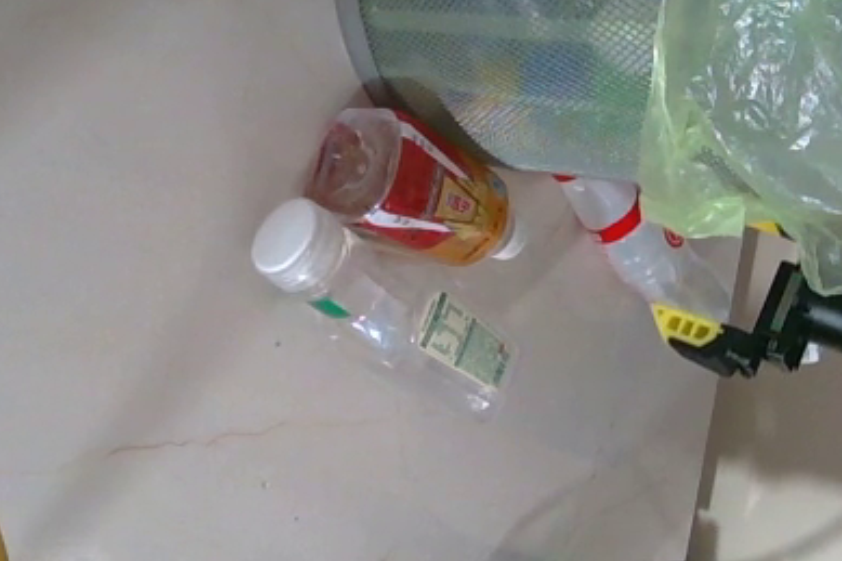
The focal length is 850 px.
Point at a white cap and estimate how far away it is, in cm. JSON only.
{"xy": [304, 239], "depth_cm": 37.0}
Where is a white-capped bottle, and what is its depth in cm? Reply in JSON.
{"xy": [395, 308], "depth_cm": 40.6}
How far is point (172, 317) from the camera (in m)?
0.372
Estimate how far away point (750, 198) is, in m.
0.326
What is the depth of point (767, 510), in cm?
80.7
